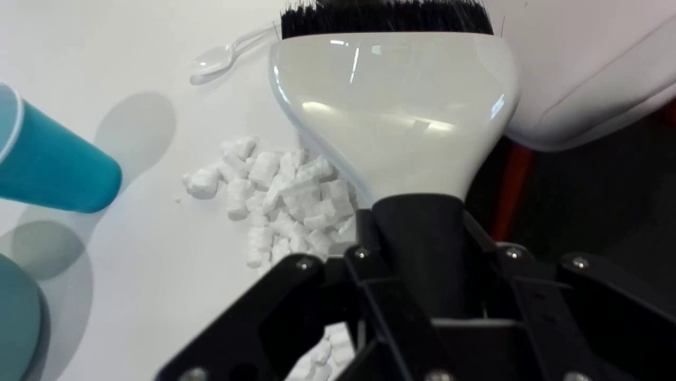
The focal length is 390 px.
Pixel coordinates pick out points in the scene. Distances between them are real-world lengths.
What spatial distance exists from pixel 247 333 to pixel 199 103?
356 millimetres

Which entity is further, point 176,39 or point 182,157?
point 176,39

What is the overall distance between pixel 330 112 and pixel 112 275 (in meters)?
0.30

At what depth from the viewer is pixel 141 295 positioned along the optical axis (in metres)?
0.34

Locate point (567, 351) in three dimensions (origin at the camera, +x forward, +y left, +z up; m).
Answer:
(0.076, -0.044, -0.031)

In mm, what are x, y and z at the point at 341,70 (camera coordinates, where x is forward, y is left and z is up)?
(167, 0, 52)

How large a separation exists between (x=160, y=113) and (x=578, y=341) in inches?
16.55

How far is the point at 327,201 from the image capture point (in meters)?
0.33

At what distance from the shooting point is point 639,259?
0.95 metres

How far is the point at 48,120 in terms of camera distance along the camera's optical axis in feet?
1.01

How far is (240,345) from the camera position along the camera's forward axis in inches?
3.40

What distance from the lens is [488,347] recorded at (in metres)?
0.09

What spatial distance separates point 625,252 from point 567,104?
56.5 cm

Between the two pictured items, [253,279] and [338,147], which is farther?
[253,279]

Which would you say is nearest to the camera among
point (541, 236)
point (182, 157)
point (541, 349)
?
point (541, 349)

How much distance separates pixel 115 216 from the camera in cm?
37.7

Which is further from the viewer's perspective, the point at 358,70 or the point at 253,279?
the point at 253,279

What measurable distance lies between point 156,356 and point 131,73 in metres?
0.30

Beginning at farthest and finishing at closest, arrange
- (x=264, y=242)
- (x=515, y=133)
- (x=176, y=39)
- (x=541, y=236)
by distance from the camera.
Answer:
(x=541, y=236)
(x=515, y=133)
(x=176, y=39)
(x=264, y=242)

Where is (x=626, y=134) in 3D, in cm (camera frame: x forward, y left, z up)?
(103.8, -76.1, 15.4)

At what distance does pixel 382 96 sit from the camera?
161mm

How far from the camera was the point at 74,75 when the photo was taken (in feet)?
1.49

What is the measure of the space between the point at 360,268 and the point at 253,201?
0.793 ft
